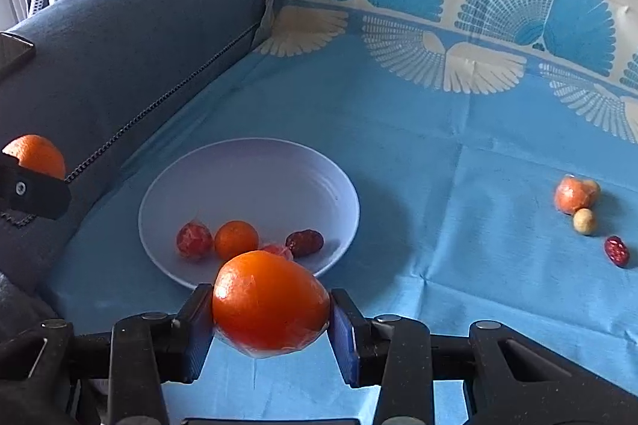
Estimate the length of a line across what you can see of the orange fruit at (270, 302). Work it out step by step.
Physical size: about 3.0 cm
Edges: (269, 353), (272, 253)
Apparent size = sqrt((272 - 269)^2 + (353 - 253)^2) = 100 px
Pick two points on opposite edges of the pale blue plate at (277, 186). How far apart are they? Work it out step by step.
Physical size: about 19.9 cm
Edges: (137, 221), (358, 199)
Apparent size = sqrt((358 - 137)^2 + (221 - 199)^2) = 222 px
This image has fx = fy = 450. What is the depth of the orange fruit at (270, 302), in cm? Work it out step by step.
Depth = focal length * physical size / apparent size = 450 * 3.0 / 100 = 13.5 cm
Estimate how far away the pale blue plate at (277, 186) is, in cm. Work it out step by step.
Depth = focal length * physical size / apparent size = 450 * 19.9 / 222 = 40.3 cm
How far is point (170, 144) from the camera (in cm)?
51.4
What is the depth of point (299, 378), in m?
0.305
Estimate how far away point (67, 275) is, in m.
0.366
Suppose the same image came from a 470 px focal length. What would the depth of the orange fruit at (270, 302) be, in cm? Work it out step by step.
Depth = focal length * physical size / apparent size = 470 * 3.0 / 100 = 14.1 cm
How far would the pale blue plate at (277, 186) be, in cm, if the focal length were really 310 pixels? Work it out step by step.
Depth = focal length * physical size / apparent size = 310 * 19.9 / 222 = 27.8 cm
